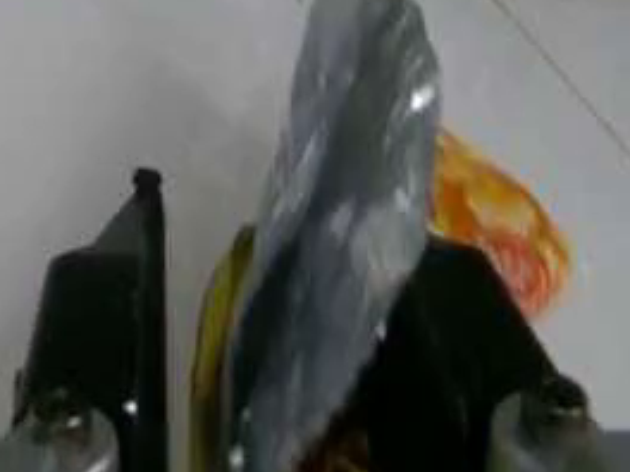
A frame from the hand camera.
> I'd like the distance from the camera to the spot at pixel (576, 191). Use millimeters. Answer in a sentence.
The distance from the camera to the spot at pixel (576, 191) is 230 mm.
> the depth at the spot at pixel (266, 98)? Use millimeters. Answer in a sentence.
Measured from the camera, the spot at pixel (266, 98) is 183 mm away.
> What depth does the camera see the spot at pixel (189, 15) at? Use millimeters. Answer in a sentence.
In this image, the depth of the spot at pixel (189, 15) is roughly 185 mm.
